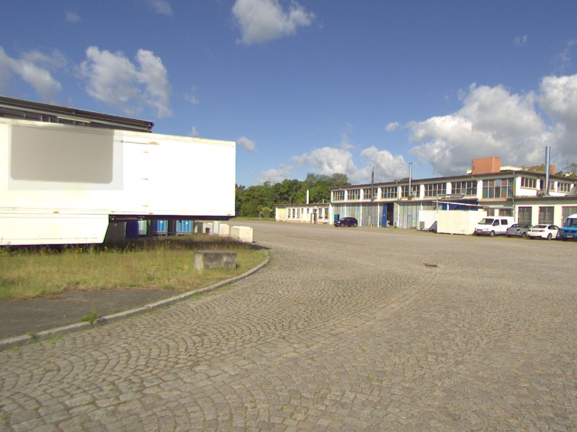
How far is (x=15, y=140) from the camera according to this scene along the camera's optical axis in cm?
1108

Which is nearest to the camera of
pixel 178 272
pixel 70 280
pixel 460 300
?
pixel 460 300

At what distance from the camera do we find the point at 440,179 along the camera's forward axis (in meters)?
54.5

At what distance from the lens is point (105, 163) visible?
12.0 meters

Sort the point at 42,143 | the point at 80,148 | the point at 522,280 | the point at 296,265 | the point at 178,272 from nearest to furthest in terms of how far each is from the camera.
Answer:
the point at 178,272 → the point at 522,280 → the point at 296,265 → the point at 42,143 → the point at 80,148

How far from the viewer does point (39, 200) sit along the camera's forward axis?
37.1ft

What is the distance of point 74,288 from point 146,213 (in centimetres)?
583

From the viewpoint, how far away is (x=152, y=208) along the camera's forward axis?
12.5 meters

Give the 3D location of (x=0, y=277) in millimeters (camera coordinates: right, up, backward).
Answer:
(-5143, -1072, -7360)

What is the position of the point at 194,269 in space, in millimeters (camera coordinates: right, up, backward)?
(-2207, -1216, -9423)

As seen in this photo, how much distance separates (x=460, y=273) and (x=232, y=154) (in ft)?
27.0

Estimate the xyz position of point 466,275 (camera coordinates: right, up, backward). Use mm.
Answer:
(5017, -1606, -10613)

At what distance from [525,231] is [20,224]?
38.6 meters

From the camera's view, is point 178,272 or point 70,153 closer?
point 178,272

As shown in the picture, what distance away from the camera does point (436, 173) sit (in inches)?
2154

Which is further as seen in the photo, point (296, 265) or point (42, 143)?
point (42, 143)

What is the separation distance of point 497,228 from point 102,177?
3980 centimetres

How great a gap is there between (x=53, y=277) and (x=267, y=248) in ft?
30.9

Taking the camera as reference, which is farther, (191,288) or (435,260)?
(435,260)

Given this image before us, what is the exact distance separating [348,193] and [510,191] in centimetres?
3329

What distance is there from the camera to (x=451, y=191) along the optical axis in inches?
2066

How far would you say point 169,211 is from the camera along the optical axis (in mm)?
12719

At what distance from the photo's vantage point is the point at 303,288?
8255mm
